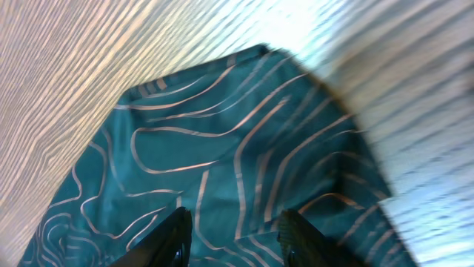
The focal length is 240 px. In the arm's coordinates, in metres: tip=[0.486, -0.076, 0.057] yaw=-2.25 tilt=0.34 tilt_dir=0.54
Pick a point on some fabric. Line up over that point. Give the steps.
Fabric: pixel (227, 140)
Where the gripper would land: (265, 162)
Offset right in the image: about -0.025 m
Offset up in the image: about 0.011 m
Image right, in the arm's axes = (cos(yaw), sin(yaw)) = (cos(-2.25), sin(-2.25)) = (-0.628, -0.778)
Image up, in the arm's axes = (-sin(yaw), cos(yaw)) = (0.778, -0.628)
Move = offset right * image right + offset up * image up = -0.025 * (-0.628, -0.778) + 0.011 * (0.778, -0.628) = (0.024, 0.013) m
Target = tip + move = (0.486, -0.076) + (0.024, 0.013) = (0.510, -0.063) m
Length of the move = sqrt(0.024^2 + 0.013^2) = 0.027 m
Lined up already (within 0.02 m)? 0.027 >= 0.02, so no
